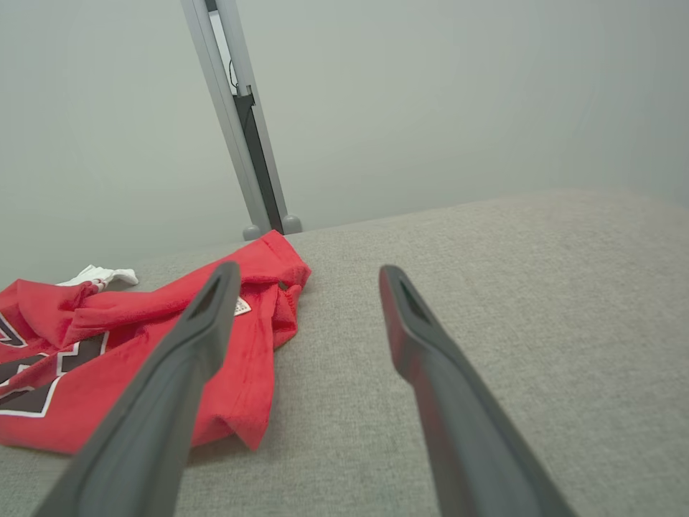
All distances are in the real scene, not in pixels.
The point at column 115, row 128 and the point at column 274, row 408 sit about 66.4 cm from each other.
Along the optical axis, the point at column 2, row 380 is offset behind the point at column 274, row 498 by 4.0 cm.
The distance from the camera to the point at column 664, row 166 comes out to 75.2 cm.
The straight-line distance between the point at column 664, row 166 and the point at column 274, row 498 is 96.0 cm.
